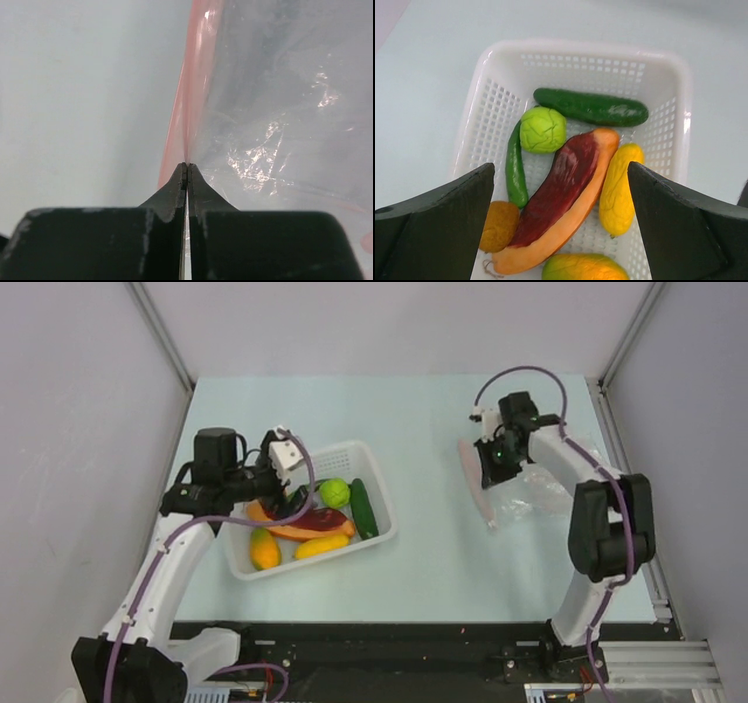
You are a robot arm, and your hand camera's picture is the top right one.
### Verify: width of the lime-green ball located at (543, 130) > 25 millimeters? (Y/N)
Y

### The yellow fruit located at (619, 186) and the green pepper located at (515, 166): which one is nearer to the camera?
yellow fruit

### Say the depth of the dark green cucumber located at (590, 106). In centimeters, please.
31.5

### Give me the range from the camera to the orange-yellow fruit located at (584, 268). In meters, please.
0.261

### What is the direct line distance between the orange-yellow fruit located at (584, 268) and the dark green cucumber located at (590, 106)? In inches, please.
8.0

